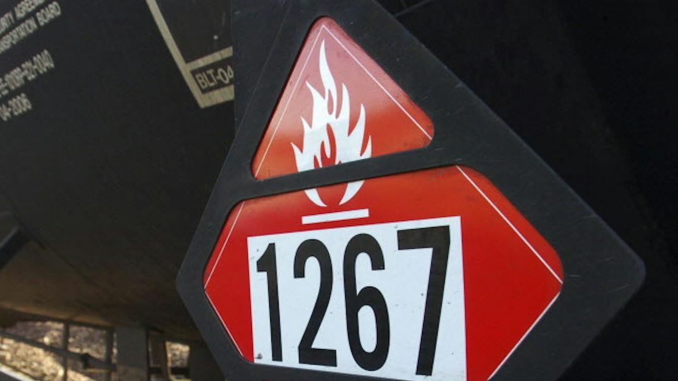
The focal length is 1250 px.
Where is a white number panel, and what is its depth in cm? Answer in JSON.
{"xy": [363, 300], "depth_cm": 84.2}
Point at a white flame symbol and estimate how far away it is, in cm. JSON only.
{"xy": [331, 133], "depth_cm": 86.3}
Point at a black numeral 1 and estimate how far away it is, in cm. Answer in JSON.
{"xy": [274, 302], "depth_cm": 92.4}
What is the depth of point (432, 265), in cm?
79.7
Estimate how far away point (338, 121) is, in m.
0.86
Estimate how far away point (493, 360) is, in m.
0.76
